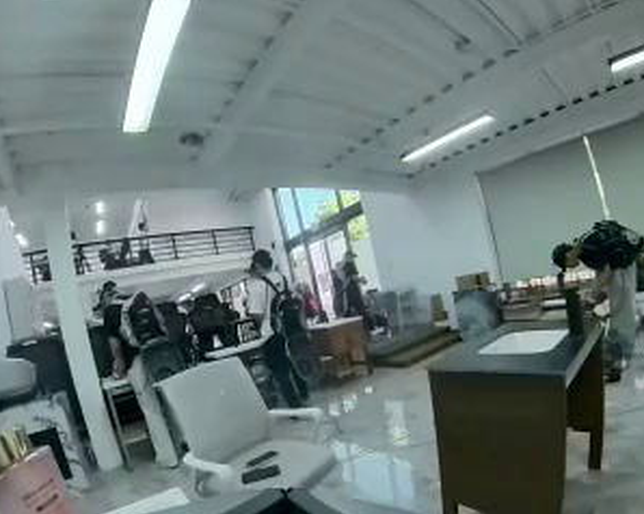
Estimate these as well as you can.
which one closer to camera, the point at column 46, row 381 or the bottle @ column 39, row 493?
the bottle @ column 39, row 493
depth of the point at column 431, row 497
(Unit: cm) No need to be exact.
127 centimetres
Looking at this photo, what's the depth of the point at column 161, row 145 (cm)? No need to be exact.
298 centimetres
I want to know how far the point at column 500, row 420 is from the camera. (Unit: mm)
863 millimetres
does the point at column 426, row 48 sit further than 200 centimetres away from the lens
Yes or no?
yes
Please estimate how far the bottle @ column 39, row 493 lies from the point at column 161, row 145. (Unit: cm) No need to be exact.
338 centimetres
